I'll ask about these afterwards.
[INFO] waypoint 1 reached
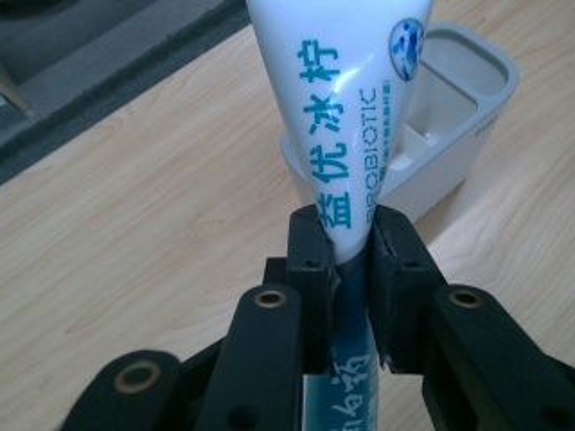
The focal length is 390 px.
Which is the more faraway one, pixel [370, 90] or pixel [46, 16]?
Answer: Pixel [46, 16]
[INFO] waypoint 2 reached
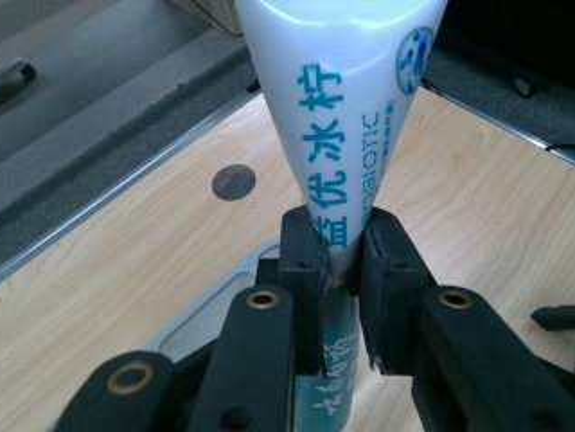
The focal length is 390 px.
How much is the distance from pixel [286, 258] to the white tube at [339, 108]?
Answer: About 3.2cm
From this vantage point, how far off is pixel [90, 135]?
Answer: About 140.3cm
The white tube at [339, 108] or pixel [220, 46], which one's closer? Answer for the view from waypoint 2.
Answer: The white tube at [339, 108]
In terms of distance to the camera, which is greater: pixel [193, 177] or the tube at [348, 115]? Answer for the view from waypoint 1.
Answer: Pixel [193, 177]
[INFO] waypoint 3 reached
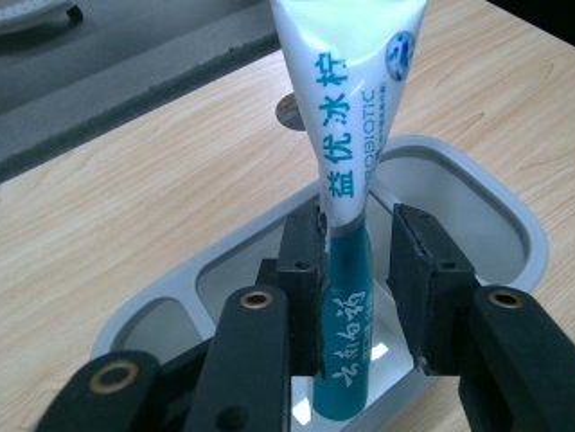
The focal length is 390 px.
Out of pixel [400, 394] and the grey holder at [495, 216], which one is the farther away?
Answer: The grey holder at [495, 216]
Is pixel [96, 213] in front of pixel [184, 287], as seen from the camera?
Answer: No
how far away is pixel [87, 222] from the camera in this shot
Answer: About 29.4cm
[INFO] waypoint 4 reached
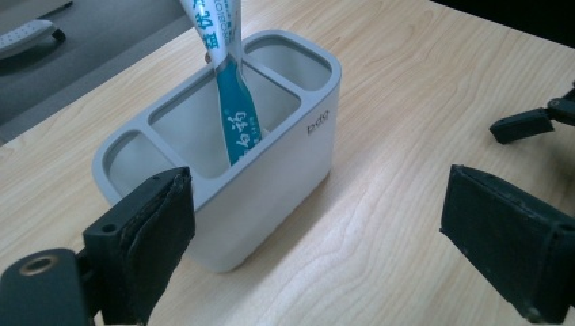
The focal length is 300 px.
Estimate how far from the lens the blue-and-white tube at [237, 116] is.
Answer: About 17.6cm
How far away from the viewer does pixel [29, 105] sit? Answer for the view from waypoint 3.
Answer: About 133.4cm
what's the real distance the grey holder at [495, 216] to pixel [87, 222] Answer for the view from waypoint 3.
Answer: About 27.1cm
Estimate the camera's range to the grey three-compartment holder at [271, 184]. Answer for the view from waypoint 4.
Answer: About 18.6cm
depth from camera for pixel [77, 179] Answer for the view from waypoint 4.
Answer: About 29.4cm
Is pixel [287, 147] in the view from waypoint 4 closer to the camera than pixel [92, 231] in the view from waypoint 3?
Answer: Yes
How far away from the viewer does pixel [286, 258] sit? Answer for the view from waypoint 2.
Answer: About 8.1cm
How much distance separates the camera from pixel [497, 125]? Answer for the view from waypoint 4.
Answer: About 26.0cm
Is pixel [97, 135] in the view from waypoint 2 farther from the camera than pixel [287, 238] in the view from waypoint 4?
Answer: Yes
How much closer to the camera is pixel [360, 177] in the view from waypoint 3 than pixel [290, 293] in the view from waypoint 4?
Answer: 13.6cm
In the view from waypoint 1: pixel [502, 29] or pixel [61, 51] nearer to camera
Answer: Pixel [502, 29]
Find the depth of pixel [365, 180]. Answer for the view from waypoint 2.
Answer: About 7.9cm
